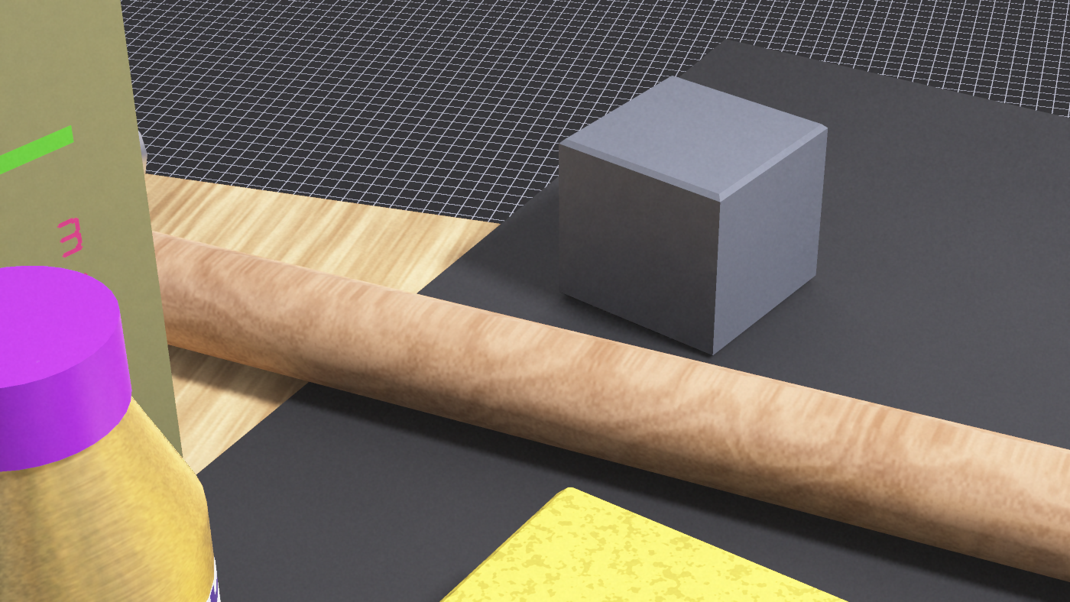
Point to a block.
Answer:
(690, 211)

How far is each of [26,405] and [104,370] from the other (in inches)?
0.46

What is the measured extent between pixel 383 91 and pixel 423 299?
2171mm

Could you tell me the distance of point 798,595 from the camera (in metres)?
0.325

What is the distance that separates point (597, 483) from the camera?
400 mm

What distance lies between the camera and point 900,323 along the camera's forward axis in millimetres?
451

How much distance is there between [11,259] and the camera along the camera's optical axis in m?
0.305

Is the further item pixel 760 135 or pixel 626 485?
pixel 760 135

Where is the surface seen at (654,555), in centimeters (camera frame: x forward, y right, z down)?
(33.4, 2.1, 4.5)

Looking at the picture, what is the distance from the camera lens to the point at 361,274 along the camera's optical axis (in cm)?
47.7

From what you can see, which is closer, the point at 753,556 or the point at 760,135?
the point at 753,556

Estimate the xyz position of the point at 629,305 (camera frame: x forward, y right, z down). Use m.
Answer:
(0.449, 0.022, 0.001)

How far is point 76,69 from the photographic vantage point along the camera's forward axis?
0.302m

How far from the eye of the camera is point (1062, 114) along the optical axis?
248.0 centimetres

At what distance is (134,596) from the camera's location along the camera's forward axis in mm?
254

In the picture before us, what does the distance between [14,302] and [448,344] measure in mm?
158

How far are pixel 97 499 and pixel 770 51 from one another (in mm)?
370

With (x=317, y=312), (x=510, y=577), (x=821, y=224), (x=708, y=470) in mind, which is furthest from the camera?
(x=821, y=224)
